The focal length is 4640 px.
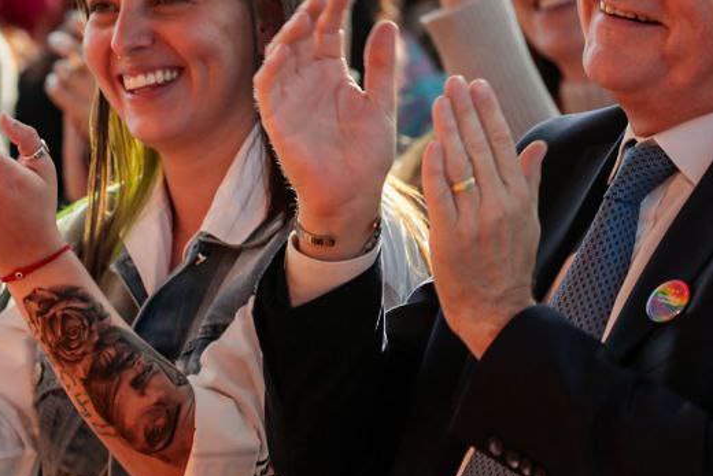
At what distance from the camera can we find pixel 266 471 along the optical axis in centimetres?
441

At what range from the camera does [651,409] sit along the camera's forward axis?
346 cm

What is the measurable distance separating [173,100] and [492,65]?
1054 millimetres

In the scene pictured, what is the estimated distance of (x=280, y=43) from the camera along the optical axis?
151 inches

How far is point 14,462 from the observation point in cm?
481

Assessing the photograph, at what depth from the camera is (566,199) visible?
416 cm

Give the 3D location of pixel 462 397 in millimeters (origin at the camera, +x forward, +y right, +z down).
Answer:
(3583, 82, 123)

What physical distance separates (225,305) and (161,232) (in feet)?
0.78

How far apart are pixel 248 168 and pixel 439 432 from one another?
0.79m

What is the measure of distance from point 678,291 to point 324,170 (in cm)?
32

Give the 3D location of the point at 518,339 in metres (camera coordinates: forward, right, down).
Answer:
(3.53, 0.12, 0.08)

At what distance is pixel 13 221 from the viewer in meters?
4.31

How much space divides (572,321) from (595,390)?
248mm

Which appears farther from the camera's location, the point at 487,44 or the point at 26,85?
the point at 26,85

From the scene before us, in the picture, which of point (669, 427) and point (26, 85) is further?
point (26, 85)

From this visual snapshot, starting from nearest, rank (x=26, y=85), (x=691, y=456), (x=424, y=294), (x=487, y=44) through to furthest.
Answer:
(x=691, y=456) < (x=424, y=294) < (x=487, y=44) < (x=26, y=85)

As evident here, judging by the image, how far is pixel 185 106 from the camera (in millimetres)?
4696

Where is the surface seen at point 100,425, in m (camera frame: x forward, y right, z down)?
(4.38, -0.24, 0.18)

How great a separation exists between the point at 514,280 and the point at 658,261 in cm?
19

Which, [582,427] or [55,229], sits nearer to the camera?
[582,427]

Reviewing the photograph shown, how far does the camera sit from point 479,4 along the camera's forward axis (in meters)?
5.70

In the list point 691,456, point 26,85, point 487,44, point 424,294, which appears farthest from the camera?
point 26,85

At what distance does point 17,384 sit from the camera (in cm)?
485
